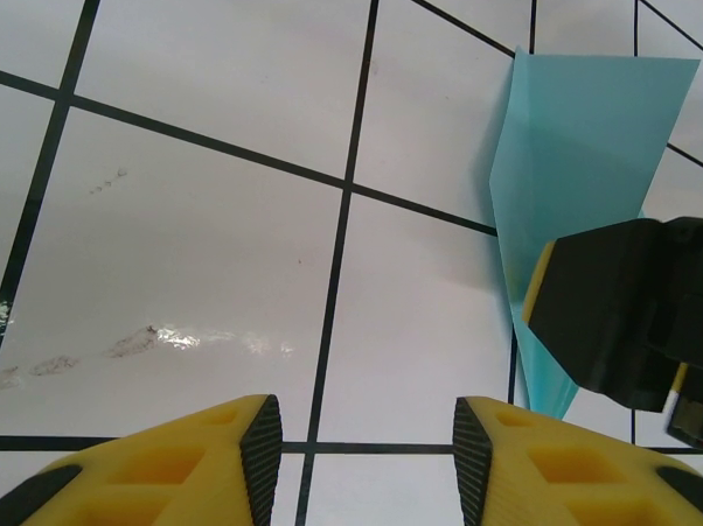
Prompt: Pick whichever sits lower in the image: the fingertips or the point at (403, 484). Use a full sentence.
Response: In the image, the point at (403, 484) appears lower than the fingertips.

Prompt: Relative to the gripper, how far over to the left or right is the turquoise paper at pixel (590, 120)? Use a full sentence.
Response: The lateral offset of the turquoise paper at pixel (590, 120) from the gripper fingertips is 116 mm right.

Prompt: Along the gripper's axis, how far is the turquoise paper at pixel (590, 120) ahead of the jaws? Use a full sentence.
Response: Along where the gripper points, the separation between its tips and the turquoise paper at pixel (590, 120) is 174 mm.

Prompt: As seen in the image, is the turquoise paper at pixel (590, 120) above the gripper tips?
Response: Yes.

